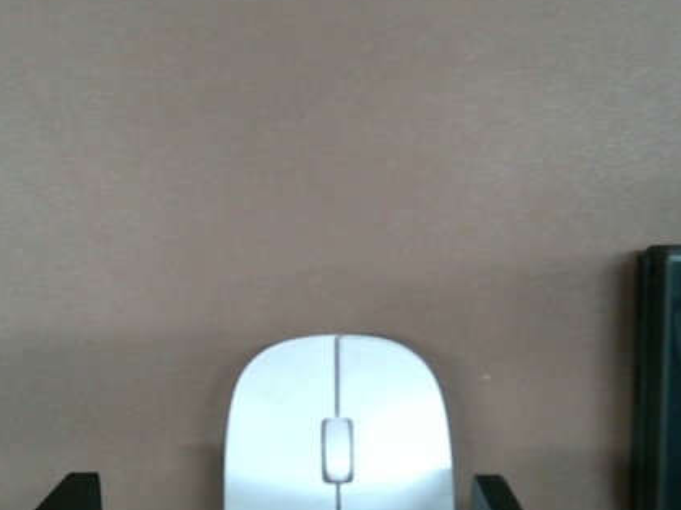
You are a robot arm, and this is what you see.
<question>Find a mouse and give the pixel.</question>
<answer>(x=338, y=486)</answer>
